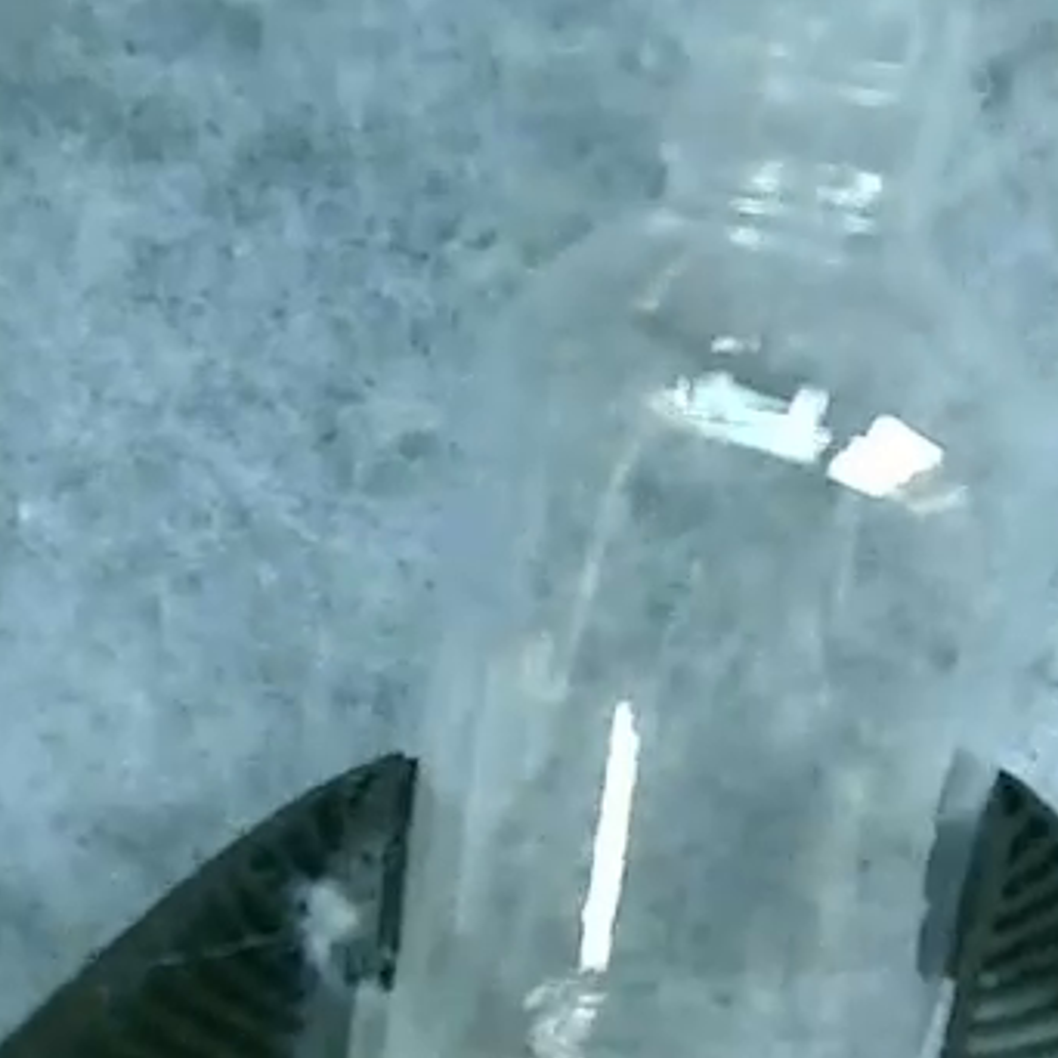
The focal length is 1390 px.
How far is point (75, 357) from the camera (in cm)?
11.4
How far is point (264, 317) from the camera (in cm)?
11.4
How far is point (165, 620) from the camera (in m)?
0.121
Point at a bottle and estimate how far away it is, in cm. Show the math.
Location: (744, 561)
Endpoints: (448, 611), (1010, 684)
Size in the image = √((1010 - 448)² + (684 - 611)²) = 567 px
Actual size ≈ 4.9 cm
Depth = focal length × actual size / size in the image = 1390 × 4.9 / 567 = 12.0 cm
